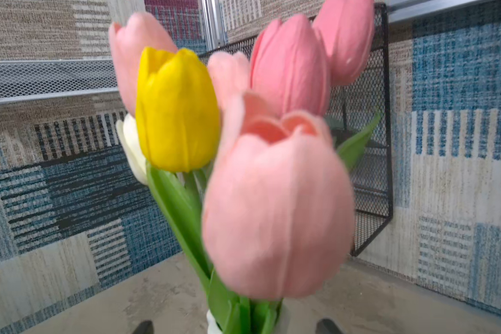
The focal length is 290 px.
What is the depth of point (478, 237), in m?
0.402
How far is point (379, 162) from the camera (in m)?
0.471
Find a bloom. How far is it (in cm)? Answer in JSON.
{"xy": [344, 21], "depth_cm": 13.6}
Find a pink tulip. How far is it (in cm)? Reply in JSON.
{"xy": [279, 202], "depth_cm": 5.3}
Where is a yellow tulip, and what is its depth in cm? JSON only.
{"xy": [178, 114], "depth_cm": 10.2}
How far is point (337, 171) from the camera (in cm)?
5.5
